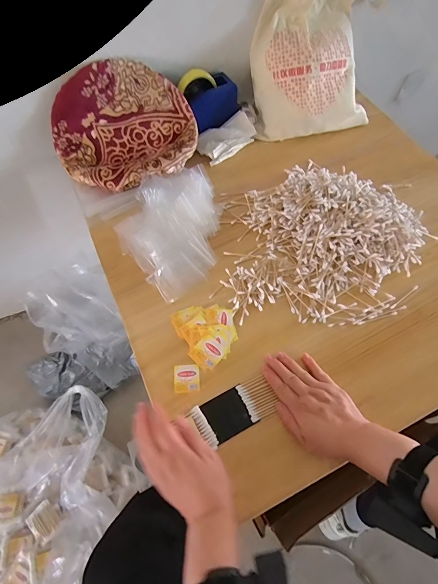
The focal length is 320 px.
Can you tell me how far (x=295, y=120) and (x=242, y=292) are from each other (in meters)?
0.43

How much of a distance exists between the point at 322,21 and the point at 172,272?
0.65m

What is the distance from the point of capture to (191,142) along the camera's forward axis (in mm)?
665

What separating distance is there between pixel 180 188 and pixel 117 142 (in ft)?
0.55

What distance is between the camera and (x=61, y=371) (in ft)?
3.15

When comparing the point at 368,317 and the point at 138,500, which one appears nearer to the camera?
the point at 138,500

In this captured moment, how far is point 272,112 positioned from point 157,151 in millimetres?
285

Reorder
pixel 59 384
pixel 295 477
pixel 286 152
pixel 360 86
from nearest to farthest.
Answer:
pixel 295 477 < pixel 286 152 < pixel 59 384 < pixel 360 86

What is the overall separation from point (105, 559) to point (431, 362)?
55.4 centimetres

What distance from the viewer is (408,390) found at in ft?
1.68

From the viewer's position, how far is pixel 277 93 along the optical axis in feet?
2.31

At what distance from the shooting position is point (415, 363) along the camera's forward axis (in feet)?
1.71

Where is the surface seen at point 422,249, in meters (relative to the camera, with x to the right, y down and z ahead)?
(0.390, -0.081, 0.620)

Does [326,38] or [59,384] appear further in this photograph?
[59,384]

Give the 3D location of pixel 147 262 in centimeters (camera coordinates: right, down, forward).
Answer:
(-12.9, -5.3, 59.0)

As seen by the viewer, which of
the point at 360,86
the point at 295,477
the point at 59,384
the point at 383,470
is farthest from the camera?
the point at 360,86

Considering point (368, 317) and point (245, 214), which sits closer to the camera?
point (368, 317)

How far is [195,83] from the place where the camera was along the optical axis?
0.69 meters

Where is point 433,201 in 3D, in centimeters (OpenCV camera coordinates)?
(44.7, -18.9, 67.6)

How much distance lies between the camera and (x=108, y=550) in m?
0.43

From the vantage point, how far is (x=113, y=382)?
963 millimetres

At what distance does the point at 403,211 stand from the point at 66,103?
697mm

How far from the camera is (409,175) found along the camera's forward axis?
72.8cm
